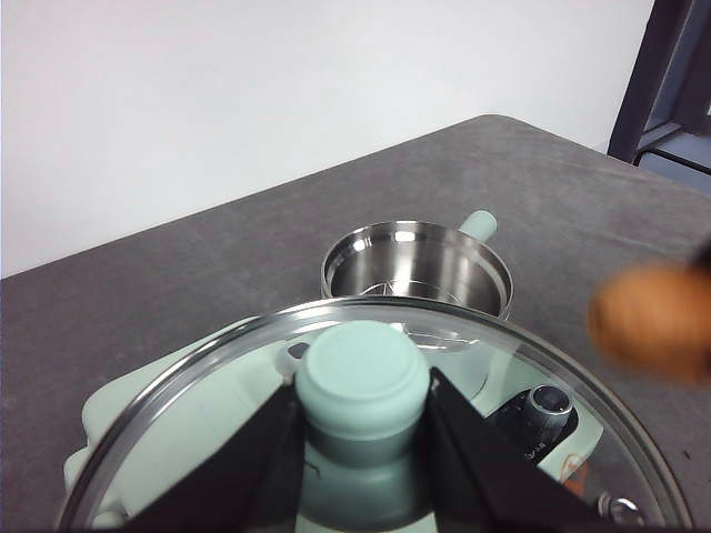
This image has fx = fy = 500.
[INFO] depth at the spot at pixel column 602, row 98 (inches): 54.4
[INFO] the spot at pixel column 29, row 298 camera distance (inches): 23.0
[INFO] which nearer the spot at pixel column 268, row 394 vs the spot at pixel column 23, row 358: spot at pixel column 268, row 394
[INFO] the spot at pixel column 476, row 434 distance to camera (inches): 3.5
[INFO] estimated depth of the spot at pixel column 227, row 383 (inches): 6.6
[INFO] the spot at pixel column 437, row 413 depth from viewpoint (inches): 3.8
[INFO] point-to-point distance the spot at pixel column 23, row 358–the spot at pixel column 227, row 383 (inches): 18.1
